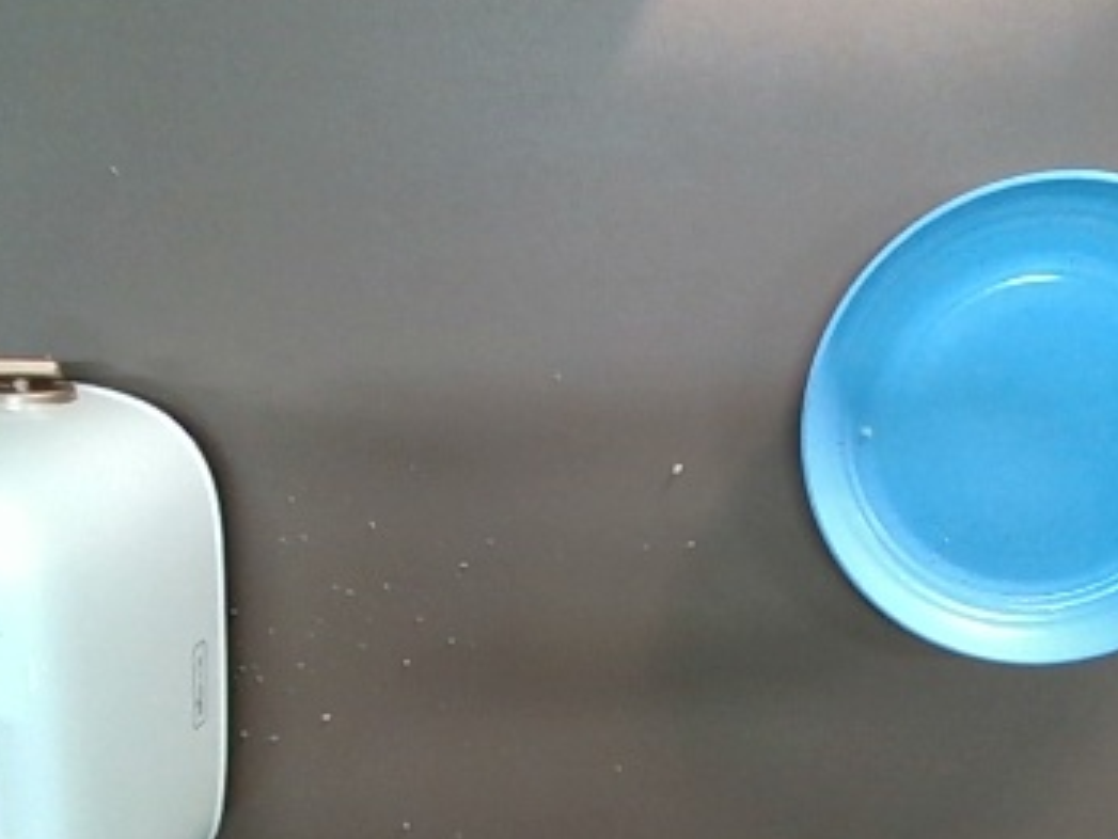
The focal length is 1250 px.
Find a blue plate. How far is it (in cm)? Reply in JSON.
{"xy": [1052, 417], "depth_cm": 51.1}
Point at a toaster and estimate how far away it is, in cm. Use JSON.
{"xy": [27, 536], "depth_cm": 39.7}
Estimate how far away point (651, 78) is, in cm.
48.3
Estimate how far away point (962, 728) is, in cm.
56.3
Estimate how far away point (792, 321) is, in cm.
51.0
